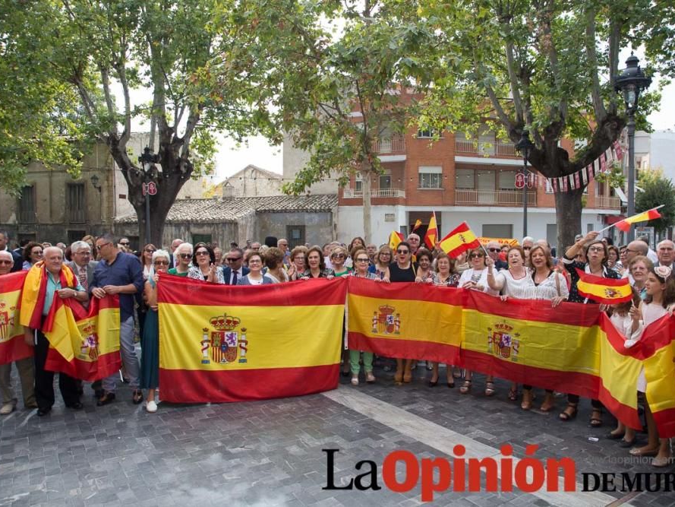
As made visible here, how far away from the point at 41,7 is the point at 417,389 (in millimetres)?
14775

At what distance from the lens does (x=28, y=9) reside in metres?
14.5

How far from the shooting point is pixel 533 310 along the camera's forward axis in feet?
19.9

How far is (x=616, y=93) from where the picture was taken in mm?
12642

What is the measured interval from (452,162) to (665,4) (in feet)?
65.0

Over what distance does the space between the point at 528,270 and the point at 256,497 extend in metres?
4.32

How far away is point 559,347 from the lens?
5819 millimetres

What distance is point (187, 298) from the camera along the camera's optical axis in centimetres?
627

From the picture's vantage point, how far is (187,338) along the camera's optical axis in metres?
6.25

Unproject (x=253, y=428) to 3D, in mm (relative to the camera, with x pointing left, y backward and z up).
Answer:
(888, -5529, -1842)

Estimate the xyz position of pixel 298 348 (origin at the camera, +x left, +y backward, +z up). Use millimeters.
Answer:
(503, -6686, -1212)

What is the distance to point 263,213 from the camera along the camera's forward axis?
3091 centimetres

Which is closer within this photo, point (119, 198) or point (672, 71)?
point (672, 71)

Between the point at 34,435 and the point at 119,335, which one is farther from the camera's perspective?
the point at 119,335

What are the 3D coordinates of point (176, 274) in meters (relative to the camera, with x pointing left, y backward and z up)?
(2.04, -6.66, -0.26)

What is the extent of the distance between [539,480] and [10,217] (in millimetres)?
36100

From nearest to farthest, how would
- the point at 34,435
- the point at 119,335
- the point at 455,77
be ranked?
the point at 34,435, the point at 119,335, the point at 455,77

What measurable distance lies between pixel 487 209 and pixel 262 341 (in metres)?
28.0

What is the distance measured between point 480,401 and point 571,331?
4.73 feet

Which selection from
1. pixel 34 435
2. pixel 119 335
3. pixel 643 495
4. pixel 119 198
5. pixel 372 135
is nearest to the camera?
pixel 643 495

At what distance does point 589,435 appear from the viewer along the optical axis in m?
5.30

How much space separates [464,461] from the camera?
15.3 ft

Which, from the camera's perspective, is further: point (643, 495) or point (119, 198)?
point (119, 198)
